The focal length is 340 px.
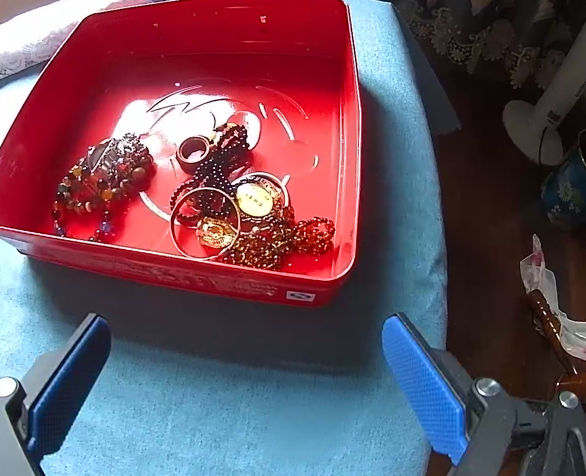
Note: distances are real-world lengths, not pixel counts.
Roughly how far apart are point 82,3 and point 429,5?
3.033 ft

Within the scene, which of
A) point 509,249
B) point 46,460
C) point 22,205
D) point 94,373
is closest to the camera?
point 94,373

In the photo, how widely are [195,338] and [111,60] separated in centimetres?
28.9

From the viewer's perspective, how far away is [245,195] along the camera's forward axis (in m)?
0.224

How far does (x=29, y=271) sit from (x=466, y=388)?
0.287m

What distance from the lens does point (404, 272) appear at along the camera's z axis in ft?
0.704

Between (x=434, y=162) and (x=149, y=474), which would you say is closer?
(x=149, y=474)

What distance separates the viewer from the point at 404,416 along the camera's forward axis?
18.1 cm

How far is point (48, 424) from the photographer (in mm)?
57

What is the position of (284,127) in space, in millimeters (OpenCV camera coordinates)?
(-5, -87, 255)

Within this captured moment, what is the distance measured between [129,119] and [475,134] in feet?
3.258

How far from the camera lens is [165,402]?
0.181 meters

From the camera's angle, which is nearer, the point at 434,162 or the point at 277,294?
the point at 277,294

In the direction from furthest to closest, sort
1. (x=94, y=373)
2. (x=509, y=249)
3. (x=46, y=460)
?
(x=509, y=249) > (x=46, y=460) > (x=94, y=373)

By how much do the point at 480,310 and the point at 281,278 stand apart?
0.762m

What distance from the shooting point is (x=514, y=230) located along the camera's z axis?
800mm

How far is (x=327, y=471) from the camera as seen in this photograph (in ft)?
0.551

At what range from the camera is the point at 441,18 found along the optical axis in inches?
30.99

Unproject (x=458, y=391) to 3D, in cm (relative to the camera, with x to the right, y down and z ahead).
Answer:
(4.4, 3.9, 7.2)

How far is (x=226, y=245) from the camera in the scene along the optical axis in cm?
21.5

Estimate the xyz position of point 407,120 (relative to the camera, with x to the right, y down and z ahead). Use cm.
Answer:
(9.7, -9.6, 25.7)

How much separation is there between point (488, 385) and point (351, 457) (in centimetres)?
13.8

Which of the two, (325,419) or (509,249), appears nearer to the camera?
(325,419)
